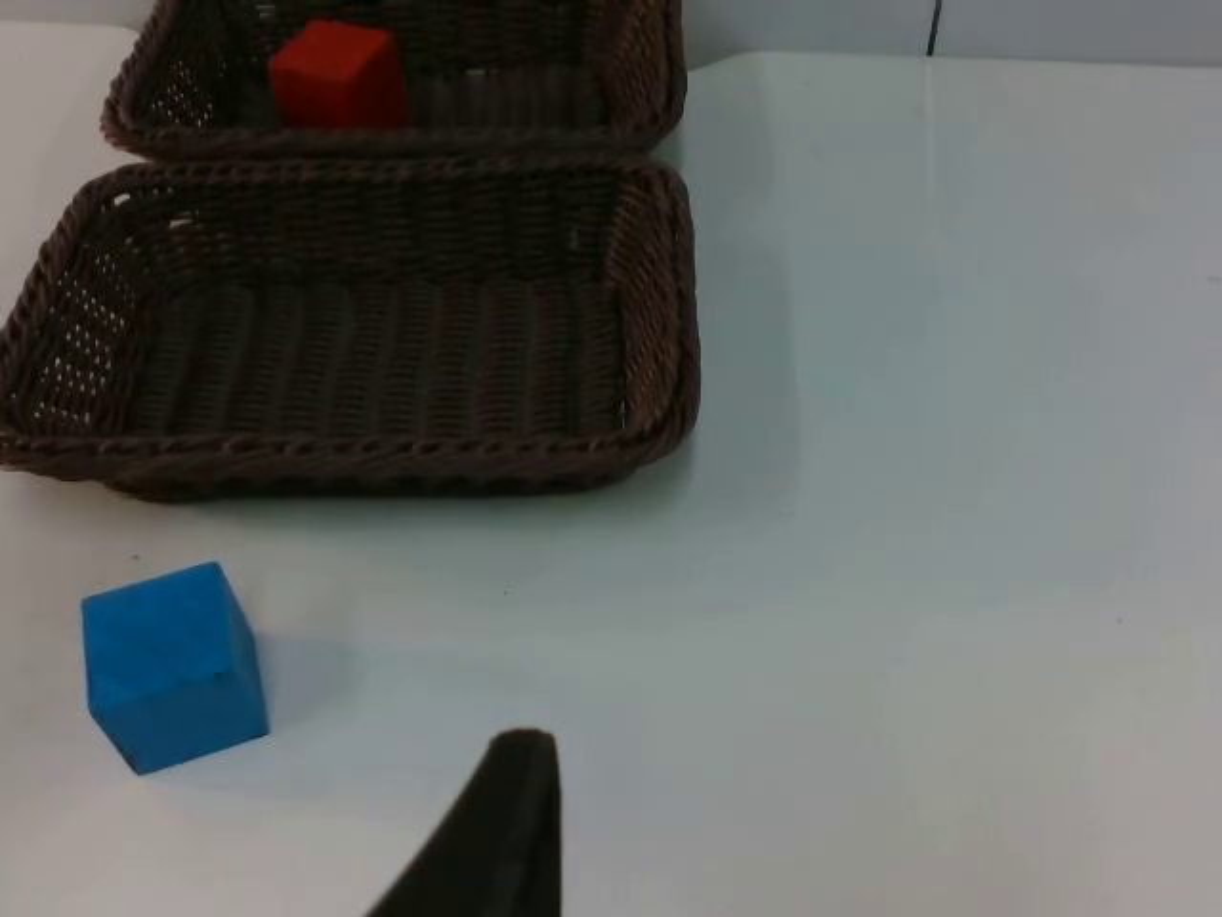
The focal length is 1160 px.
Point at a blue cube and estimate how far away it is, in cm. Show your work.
Position in the image: (174, 661)
Edge pixels: (145, 582), (196, 756)
Apparent size = √((196 - 145)² + (756 - 582)²) = 181 px
Actual size ≈ 6.7 cm
Depth = focal length · actual size / apparent size = 1160 · 6.7 / 181 = 42.9 cm
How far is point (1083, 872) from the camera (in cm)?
39.6
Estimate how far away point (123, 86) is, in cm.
60.2
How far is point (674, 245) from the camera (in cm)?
52.4
